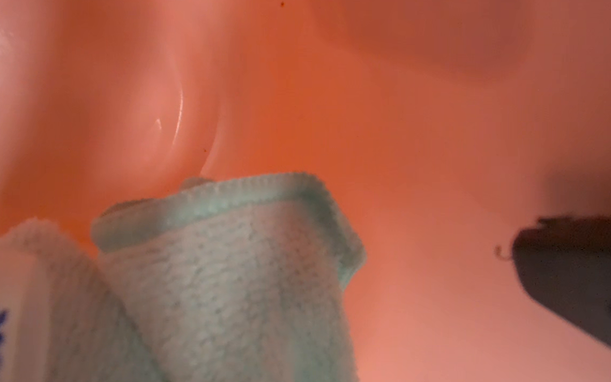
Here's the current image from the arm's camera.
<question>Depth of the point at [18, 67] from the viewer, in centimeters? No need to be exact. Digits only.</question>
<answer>14</answer>
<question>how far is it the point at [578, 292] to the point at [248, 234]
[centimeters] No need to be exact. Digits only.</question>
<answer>7</answer>
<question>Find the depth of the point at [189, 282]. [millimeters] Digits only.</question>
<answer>66</answer>
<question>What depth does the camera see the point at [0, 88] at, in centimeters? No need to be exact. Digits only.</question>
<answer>14</answer>
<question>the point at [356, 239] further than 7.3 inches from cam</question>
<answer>No.</answer>
